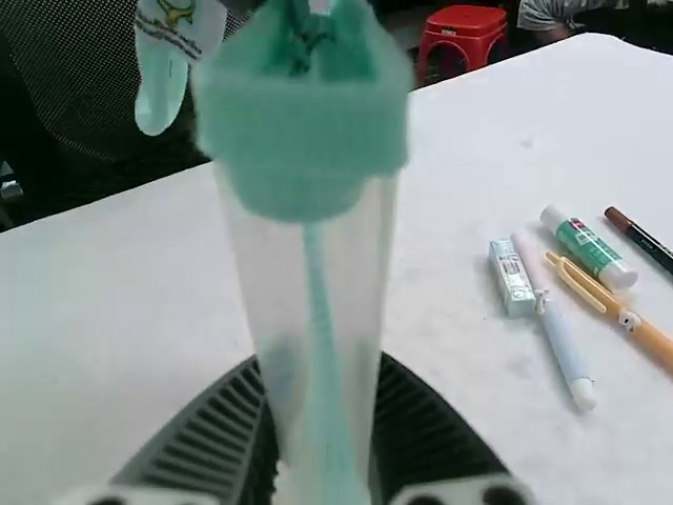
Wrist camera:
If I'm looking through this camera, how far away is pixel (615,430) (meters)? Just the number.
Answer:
0.237
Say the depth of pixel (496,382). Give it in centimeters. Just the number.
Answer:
26.4
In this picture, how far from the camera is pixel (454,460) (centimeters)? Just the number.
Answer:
8.4
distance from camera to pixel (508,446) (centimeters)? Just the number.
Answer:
23.7
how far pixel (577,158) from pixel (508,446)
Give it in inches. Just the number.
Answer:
11.2
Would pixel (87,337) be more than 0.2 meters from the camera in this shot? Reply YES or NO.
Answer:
YES.
